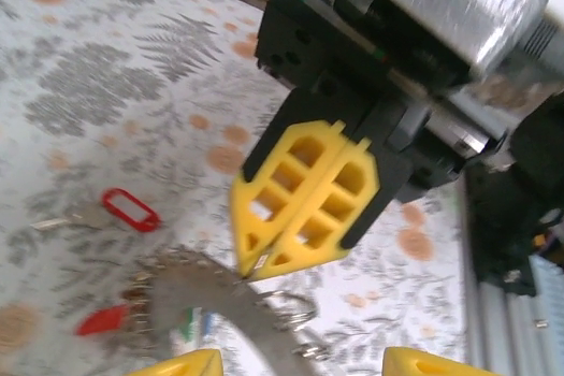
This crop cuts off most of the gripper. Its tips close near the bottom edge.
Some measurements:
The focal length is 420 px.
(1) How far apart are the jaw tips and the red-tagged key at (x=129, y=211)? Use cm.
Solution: 26.9 centimetres
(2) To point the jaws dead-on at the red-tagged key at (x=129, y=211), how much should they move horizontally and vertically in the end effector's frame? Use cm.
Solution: left by 13.3 centimetres, then down by 6.9 centimetres
